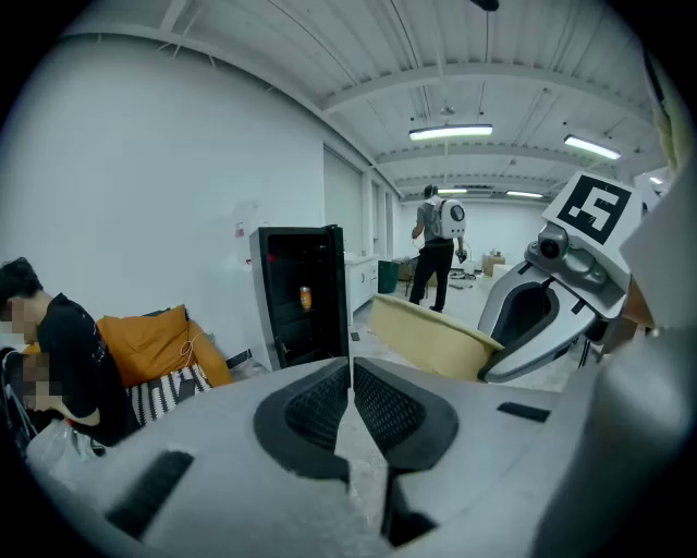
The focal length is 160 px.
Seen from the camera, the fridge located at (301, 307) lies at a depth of 3.2 feet.
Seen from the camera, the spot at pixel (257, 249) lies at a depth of 2.2 feet.
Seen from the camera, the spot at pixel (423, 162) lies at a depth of 9.8 feet.
